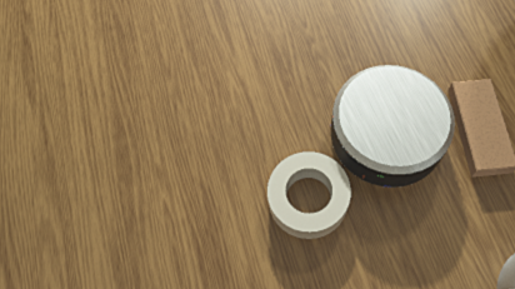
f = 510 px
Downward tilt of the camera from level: 66 deg
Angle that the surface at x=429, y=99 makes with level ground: 0 deg
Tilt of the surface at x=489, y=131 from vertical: 90 deg
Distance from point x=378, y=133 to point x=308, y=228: 7.9 cm
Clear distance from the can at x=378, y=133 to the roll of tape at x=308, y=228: 0.7 cm
